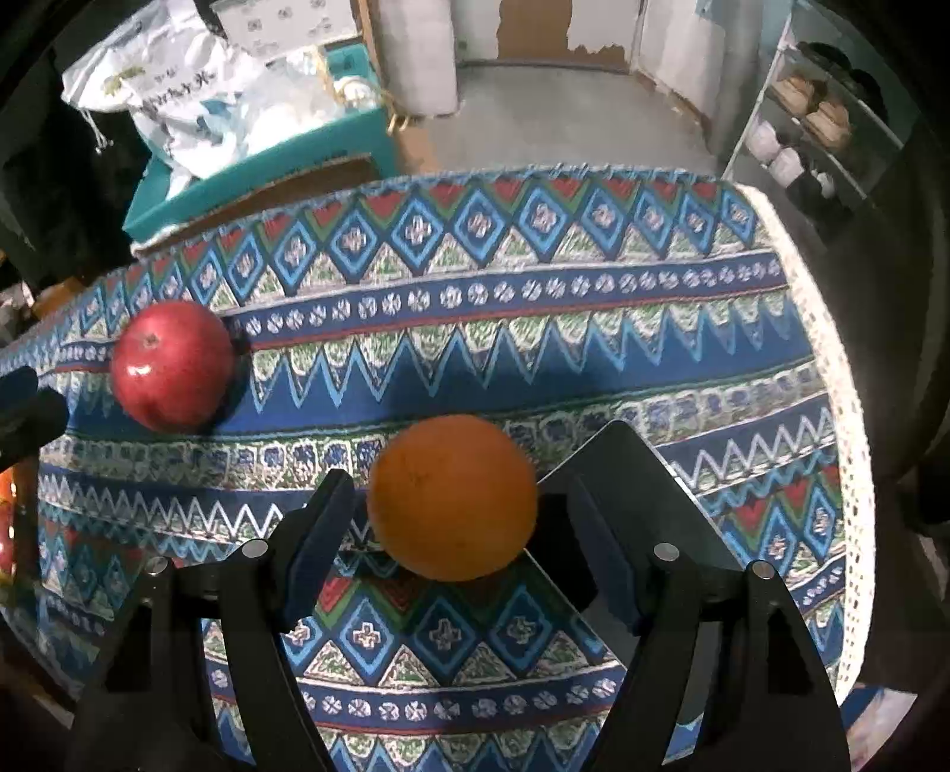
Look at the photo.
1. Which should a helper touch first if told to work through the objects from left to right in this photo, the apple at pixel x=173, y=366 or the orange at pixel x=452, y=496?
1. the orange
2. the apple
2. the apple
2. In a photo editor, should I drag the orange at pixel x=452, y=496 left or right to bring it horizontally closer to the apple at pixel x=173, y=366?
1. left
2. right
1. left
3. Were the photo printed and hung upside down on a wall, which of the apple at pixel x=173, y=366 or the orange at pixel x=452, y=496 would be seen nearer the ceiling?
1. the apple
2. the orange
2. the orange
